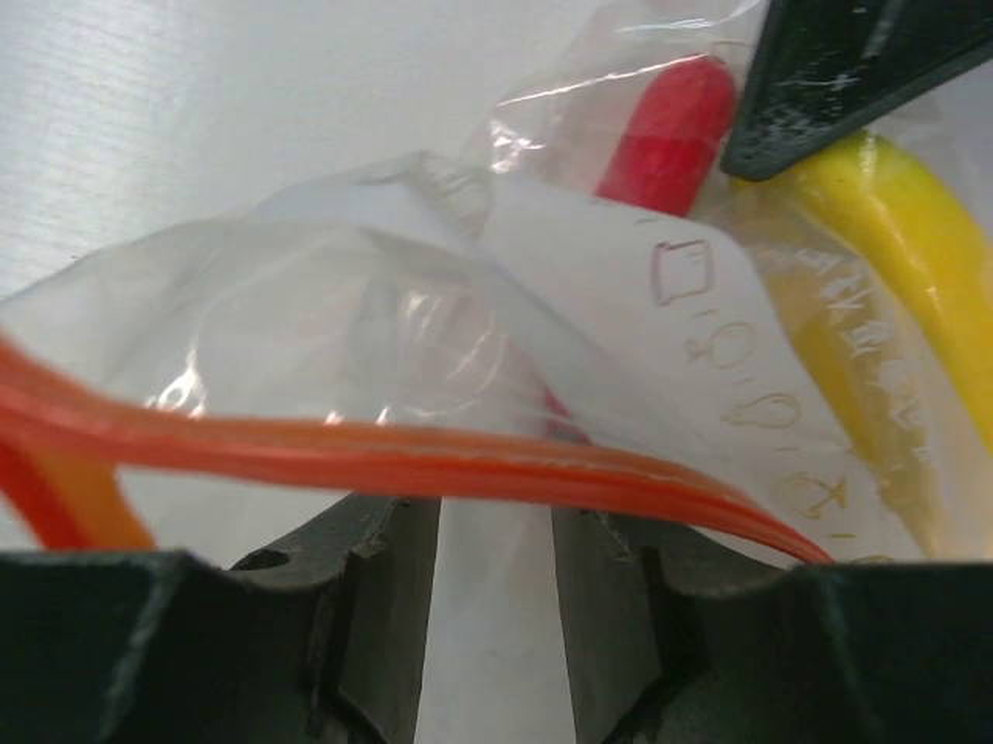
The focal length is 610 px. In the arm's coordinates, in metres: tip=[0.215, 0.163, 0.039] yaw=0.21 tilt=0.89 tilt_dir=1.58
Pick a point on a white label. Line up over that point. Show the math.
White label: pixel (697, 343)
Spot straight below the gripper: (493, 440)
Offset right in the picture ≈ 0.026 m
Offset up in the picture ≈ 0.023 m
Picture right, in the arm's axes = (cos(yaw), sin(yaw)) = (cos(0.21), sin(0.21)) = (0.978, 0.208)
Picture up, in the arm's axes = (-sin(yaw), cos(yaw)) = (-0.208, 0.978)
Move = offset right × picture right + offset up × picture up = 0.026 × (0.978, 0.208) + 0.023 × (-0.208, 0.978) = (0.021, 0.028) m
Target = tip + move = (0.215, 0.163) + (0.021, 0.028) = (0.236, 0.191) m
Distance to move = √(0.021² + 0.028²) = 0.035 m
Lined up before moving (within 0.02 m)? 0.035 ≥ 0.02, so no
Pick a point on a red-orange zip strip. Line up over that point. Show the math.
Red-orange zip strip: pixel (388, 448)
Spot straight below the gripper: (493, 440)
Offset right in the picture ≈ -0.028 m
Offset up in the picture ≈ 0.003 m
Picture right, in the arm's axes = (cos(yaw), sin(yaw)) = (cos(0.21), sin(0.21)) = (0.978, 0.208)
Picture up, in the arm's axes = (-sin(yaw), cos(yaw)) = (-0.208, 0.978)
Move = offset right × picture right + offset up × picture up = -0.028 × (0.978, 0.208) + 0.003 × (-0.208, 0.978) = (-0.028, -0.003) m
Target = tip + move = (0.215, 0.163) + (-0.028, -0.003) = (0.187, 0.160) m
Distance to move = √((-0.028)² + (-0.003)²) = 0.028 m
Lined up before moving (within 0.02 m)? 0.028 ≥ 0.02, so no
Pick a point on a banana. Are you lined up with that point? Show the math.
Banana: pixel (908, 265)
Spot straight below the gripper: (493, 440)
Offset right in the picture ≈ 0.105 m
Offset up in the picture ≈ 0.044 m
Picture right, in the arm's axes = (cos(yaw), sin(yaw)) = (cos(0.21), sin(0.21)) = (0.978, 0.208)
Picture up, in the arm's axes = (-sin(yaw), cos(yaw)) = (-0.208, 0.978)
Move = offset right × picture right + offset up × picture up = 0.105 × (0.978, 0.208) + 0.044 × (-0.208, 0.978) = (0.094, 0.065) m
Target = tip + move = (0.215, 0.163) + (0.094, 0.065) = (0.309, 0.228) m
Distance to move = √(0.094² + 0.065²) = 0.114 m
Lined up (within 0.02 m)? 0.114 ≥ 0.02, so no
